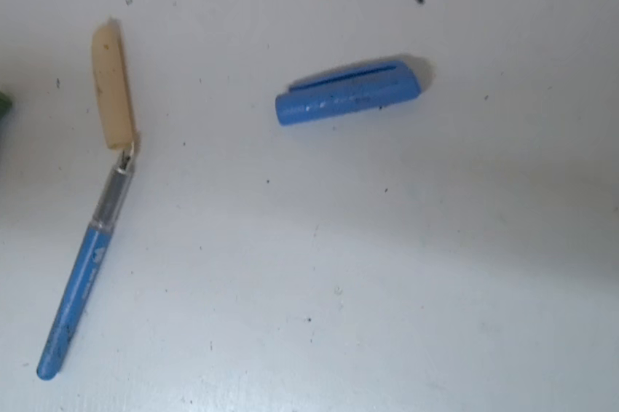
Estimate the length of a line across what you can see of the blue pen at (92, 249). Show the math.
Actual size ≈ 11.9 cm
Edges: (44, 379), (132, 146)
Size in pixels = √((132 − 44)² + (379 − 146)²) = 249 px
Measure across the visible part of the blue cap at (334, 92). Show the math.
Actual size ≈ 5.6 cm
Edges: (275, 104), (415, 76)
Size in pixels = √((415 − 275)² + (104 − 76)²) = 143 px
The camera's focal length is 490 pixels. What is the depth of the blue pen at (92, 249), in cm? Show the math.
Depth = focal length × actual size / size in pixels = 490 × 11.9 / 249 = 23.4 cm
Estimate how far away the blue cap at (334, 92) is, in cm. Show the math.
Depth = focal length × actual size / size in pixels = 490 × 5.6 / 143 = 19.2 cm
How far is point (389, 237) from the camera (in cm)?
19.8
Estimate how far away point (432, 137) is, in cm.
19.3
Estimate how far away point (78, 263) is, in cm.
24.2
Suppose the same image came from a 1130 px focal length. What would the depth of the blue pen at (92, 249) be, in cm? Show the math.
Depth = focal length × actual size / size in pixels = 1130 × 11.9 / 249 = 54.0 cm
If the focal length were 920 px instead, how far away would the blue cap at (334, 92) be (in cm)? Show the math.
Depth = focal length × actual size / size in pixels = 920 × 5.6 / 143 = 36.0 cm
